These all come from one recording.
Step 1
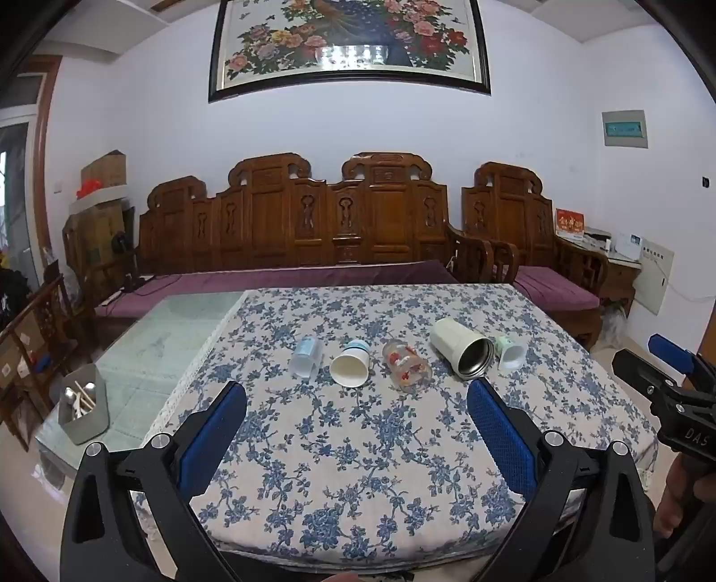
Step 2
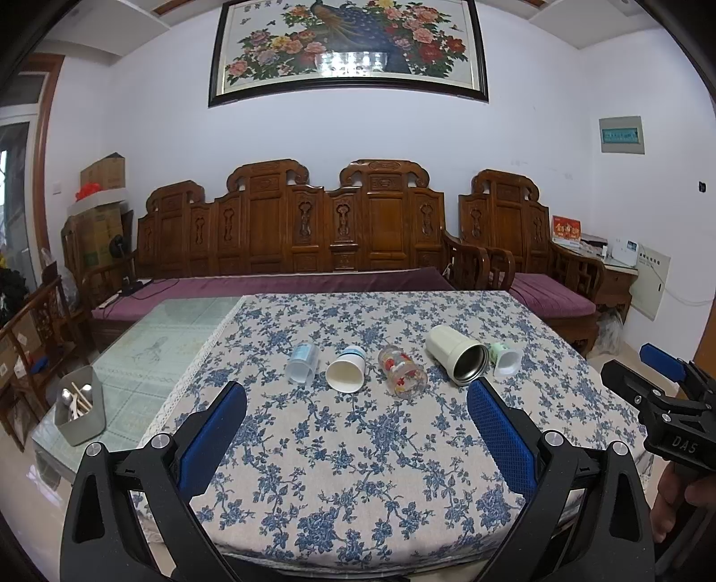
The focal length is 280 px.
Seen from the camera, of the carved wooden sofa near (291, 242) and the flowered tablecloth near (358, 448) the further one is the carved wooden sofa.
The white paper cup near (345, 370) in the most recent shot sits 49.1 cm from the camera.
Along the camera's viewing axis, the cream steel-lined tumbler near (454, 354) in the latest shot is 48.7 cm out.
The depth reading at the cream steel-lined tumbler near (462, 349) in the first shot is 47.6 cm.
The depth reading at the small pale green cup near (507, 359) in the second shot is 52.4 cm.
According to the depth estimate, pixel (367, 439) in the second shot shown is 39.9 cm from the camera.
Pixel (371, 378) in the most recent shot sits 54.2 cm from the camera.
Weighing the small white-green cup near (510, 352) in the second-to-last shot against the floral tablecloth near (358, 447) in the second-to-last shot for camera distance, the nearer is the floral tablecloth.
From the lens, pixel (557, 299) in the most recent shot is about 109.5 cm away.
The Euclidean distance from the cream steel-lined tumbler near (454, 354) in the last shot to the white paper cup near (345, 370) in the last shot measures 20.6 cm.
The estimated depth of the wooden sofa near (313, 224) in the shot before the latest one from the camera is 153.1 cm.
